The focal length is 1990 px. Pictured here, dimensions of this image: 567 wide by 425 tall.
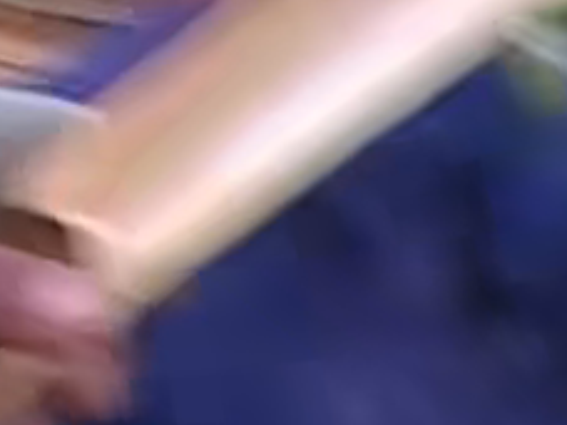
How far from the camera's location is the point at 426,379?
2.285 feet

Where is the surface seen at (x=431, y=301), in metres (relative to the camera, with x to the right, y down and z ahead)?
(0.050, 0.030, 0.674)

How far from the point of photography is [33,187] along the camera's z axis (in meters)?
0.469

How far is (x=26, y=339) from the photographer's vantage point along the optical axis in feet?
1.453

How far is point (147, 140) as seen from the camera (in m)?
0.466

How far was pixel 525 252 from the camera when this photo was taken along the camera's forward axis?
2.299 feet

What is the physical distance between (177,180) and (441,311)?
0.237 m

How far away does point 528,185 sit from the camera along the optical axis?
68.5cm

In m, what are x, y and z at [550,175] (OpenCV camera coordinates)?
(0.092, -0.013, 0.683)

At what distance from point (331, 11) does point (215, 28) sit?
0.097ft

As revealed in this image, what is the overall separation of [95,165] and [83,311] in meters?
0.041

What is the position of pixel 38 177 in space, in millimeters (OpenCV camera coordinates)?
(-58, -8, 469)

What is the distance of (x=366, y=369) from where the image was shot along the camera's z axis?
662 mm

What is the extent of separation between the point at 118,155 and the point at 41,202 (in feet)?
0.070

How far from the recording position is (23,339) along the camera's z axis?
0.443m

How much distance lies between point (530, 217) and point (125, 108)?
0.834 feet

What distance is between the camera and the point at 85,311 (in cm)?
44.4
